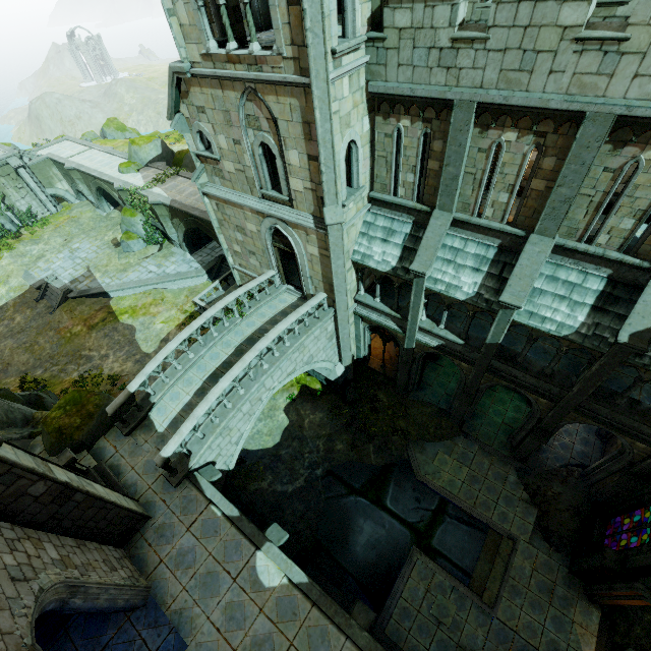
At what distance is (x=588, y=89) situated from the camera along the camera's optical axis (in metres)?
7.45

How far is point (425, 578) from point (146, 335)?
22687 mm

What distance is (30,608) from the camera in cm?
542

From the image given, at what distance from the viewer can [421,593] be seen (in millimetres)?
13391

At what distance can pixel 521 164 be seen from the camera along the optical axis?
9.39 metres

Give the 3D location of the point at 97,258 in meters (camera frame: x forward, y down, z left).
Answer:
(29.22, -5.98, 20.50)

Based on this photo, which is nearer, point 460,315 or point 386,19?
point 386,19

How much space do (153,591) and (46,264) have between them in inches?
1236

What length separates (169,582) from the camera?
9.39 m

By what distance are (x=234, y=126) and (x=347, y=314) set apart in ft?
28.6

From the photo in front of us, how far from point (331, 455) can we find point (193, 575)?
29.9ft

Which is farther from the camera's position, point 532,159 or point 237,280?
point 237,280

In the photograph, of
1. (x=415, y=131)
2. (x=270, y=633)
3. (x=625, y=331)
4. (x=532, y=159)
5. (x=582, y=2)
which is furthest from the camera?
(x=532, y=159)

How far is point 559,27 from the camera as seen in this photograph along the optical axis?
710cm

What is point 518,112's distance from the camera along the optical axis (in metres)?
8.60

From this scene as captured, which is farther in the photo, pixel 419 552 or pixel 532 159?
pixel 419 552

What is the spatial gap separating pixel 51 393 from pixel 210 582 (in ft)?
58.9

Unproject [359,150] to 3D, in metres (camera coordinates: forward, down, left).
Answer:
(11.43, -6.16, -1.20)

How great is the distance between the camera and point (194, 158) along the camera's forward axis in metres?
14.2

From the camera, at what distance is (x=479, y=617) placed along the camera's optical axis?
1277 centimetres

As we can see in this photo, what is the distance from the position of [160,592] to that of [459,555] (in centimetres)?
1199

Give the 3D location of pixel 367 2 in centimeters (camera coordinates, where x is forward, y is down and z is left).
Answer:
(899, -892, -117)

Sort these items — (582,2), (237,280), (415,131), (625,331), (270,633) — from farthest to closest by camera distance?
(237,280)
(415,131)
(625,331)
(270,633)
(582,2)
